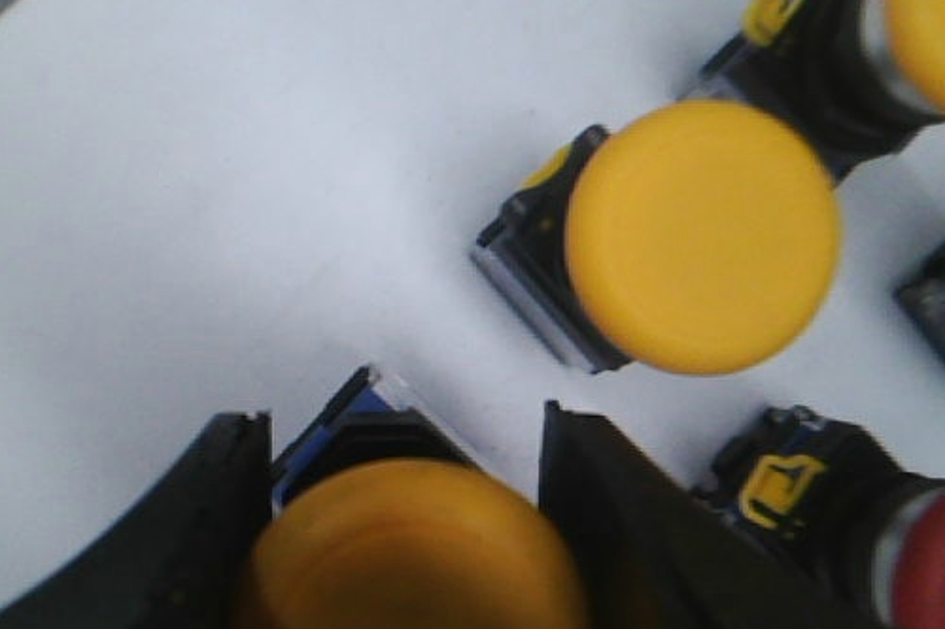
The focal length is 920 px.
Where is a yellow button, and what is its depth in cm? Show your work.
Pixel: (700, 221)
Opposite edges: (566, 237), (838, 237)
Size in pixels = 838 - 566 = 272 px
Physical size ≈ 3.8 cm
Distance from the camera = focal length · physical size / size in pixels = 920 · 3.8 / 272 = 12.9 cm
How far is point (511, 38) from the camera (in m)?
0.20
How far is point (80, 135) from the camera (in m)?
0.20
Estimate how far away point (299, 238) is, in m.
0.20
